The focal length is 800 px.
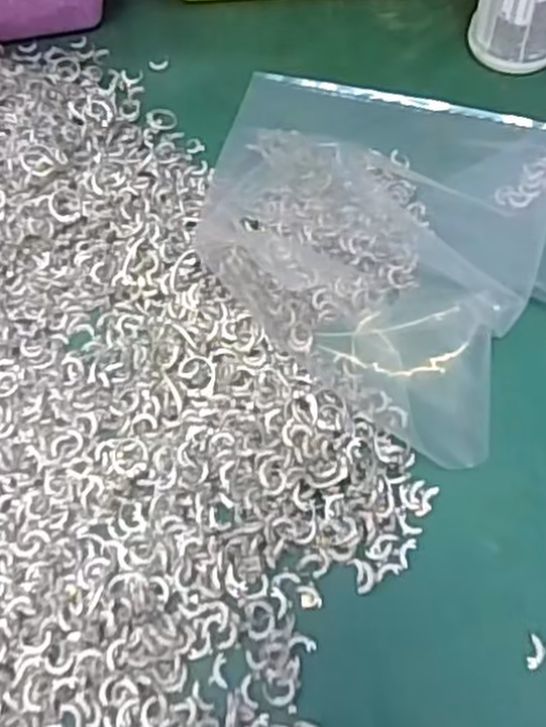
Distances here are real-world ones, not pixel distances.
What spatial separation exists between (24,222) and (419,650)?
0.33 m

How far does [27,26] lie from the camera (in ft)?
1.87

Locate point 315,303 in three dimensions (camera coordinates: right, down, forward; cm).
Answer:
(2.4, -3.8, 47.4)

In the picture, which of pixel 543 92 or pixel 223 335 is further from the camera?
pixel 543 92

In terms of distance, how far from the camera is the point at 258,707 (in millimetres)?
398

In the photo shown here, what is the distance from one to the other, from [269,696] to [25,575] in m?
0.13

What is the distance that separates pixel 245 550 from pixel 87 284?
0.18 metres

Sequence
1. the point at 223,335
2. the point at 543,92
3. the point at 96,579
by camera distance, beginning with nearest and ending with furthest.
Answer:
1. the point at 96,579
2. the point at 223,335
3. the point at 543,92

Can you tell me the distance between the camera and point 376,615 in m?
0.41

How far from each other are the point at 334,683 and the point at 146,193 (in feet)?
0.94

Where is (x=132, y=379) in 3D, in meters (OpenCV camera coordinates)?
(-0.080, 0.006, 0.465)

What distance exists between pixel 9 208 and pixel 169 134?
0.402 ft

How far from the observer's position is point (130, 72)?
579 millimetres

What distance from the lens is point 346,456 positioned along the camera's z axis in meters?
0.43

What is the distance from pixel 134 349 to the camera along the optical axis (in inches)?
18.67

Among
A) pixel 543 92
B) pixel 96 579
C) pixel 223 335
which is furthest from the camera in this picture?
pixel 543 92

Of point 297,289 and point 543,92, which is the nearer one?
point 297,289

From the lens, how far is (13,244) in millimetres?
501

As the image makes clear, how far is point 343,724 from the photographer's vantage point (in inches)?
15.54

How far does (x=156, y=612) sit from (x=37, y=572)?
6.4 centimetres

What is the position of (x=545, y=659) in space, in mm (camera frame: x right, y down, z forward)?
(123, 129, 401)

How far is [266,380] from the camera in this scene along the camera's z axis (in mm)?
456

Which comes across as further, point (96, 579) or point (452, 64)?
point (452, 64)
